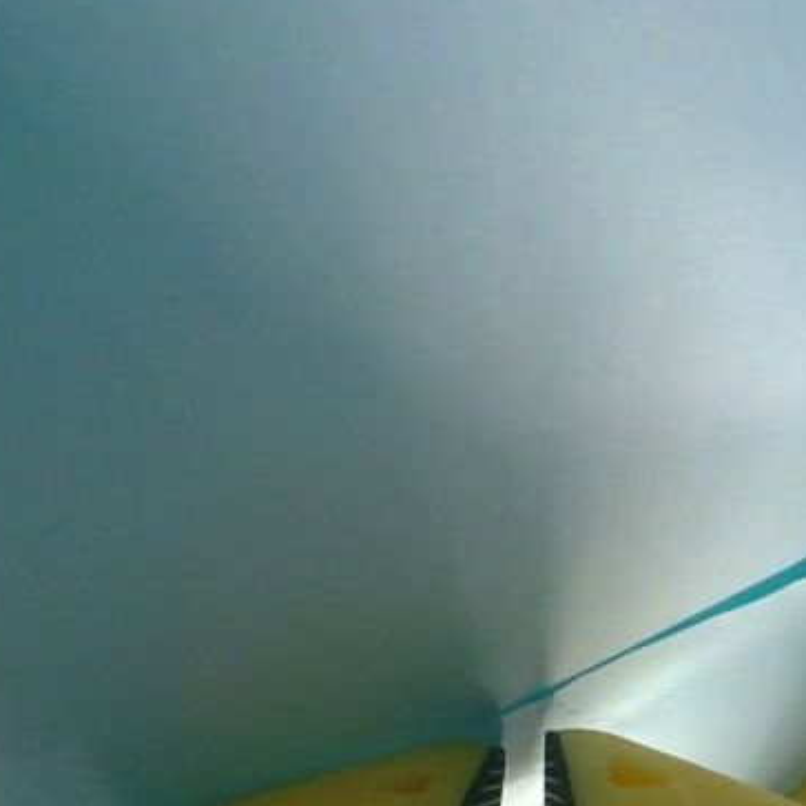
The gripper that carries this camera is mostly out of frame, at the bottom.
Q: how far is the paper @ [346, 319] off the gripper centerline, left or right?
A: 1.2 cm left
